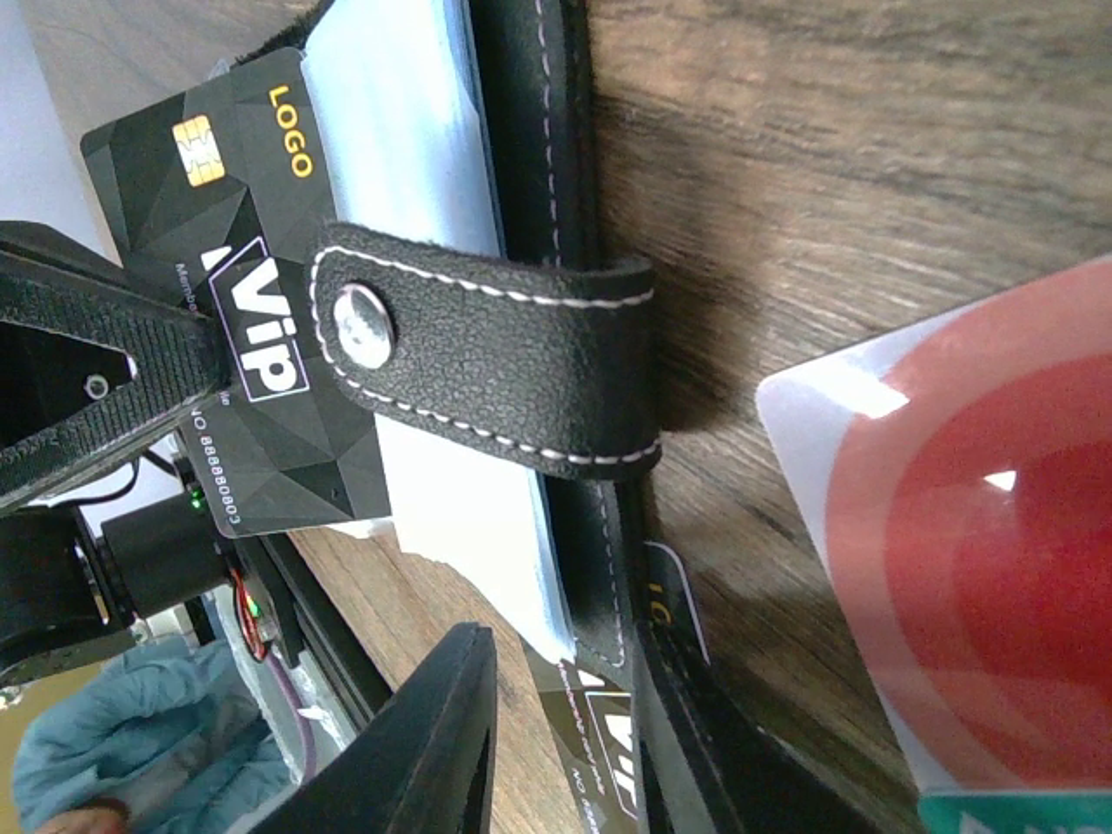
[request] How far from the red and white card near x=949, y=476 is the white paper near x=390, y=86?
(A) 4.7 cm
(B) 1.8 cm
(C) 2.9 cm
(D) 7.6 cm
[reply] D
